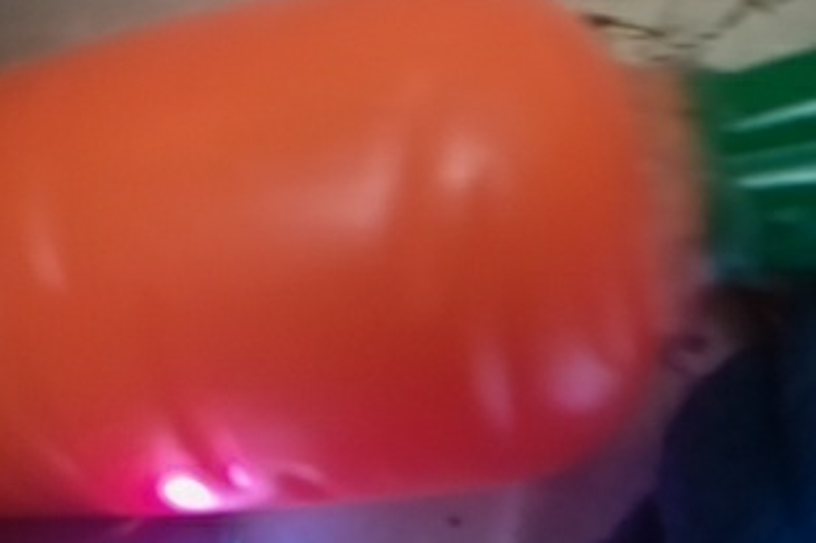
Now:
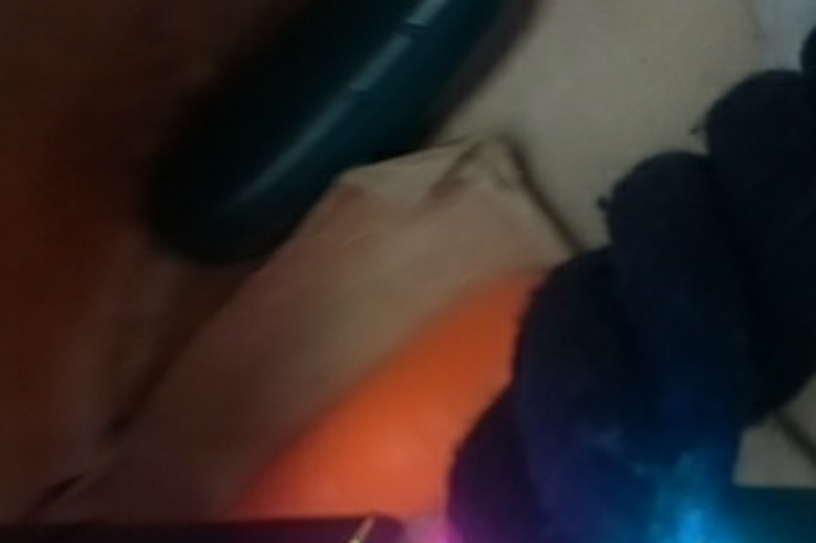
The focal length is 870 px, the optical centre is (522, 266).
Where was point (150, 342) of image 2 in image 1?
out of view
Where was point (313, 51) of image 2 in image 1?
out of view
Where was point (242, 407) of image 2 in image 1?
out of view
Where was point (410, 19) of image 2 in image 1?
out of view
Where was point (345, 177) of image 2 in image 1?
out of view
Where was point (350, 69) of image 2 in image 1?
out of view
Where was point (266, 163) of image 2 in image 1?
out of view
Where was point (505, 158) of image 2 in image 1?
out of view
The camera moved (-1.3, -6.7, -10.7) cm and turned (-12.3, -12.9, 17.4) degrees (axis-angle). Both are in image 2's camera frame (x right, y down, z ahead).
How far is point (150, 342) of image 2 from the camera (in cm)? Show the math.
Same point in image 1: out of view, so can't triangulate
Depth ≈ 16.2 cm
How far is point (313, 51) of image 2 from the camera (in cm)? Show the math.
Same point in image 1: out of view, so can't triangulate
Depth ≈ 12.9 cm
